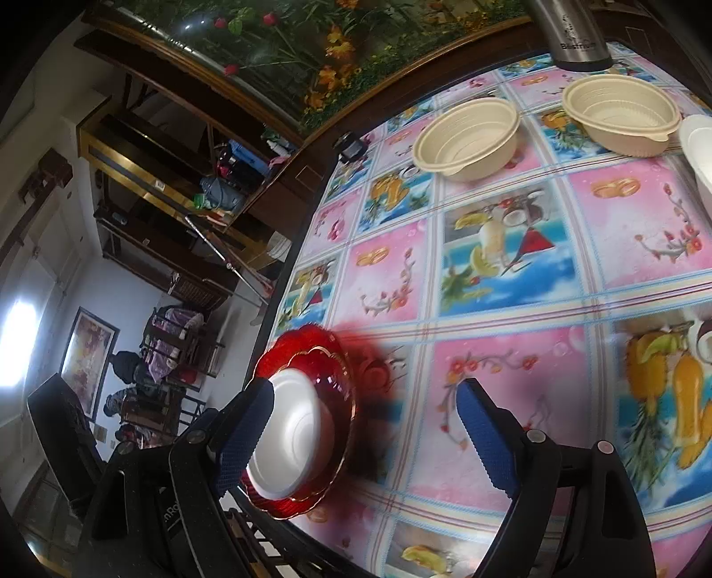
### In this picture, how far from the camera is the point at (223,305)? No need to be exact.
~370 cm

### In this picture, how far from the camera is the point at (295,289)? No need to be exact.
~45 cm

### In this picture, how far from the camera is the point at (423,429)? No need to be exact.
~19 cm

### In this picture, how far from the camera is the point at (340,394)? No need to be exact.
~24 cm

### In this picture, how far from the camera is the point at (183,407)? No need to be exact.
~278 cm

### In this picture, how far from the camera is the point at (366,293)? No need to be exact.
~32 cm

